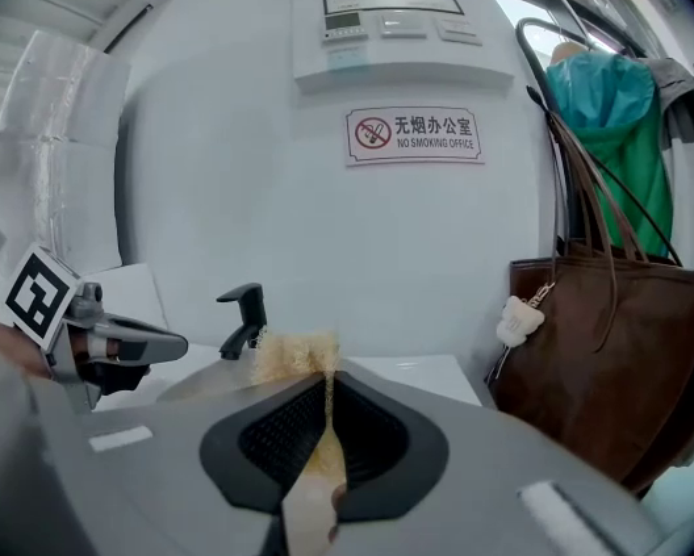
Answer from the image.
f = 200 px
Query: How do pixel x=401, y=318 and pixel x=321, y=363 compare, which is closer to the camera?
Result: pixel x=321, y=363
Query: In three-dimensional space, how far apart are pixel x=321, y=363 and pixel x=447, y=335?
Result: roughly 33.9 centimeters
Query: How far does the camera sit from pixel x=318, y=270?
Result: roughly 37.2 centimeters
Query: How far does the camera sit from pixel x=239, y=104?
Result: roughly 31.3 centimeters
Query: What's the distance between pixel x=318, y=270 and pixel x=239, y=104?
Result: roughly 40.7 centimeters
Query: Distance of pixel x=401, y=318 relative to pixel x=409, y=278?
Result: roughly 8.0 centimeters
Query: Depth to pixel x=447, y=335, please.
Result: roughly 36.7 centimeters
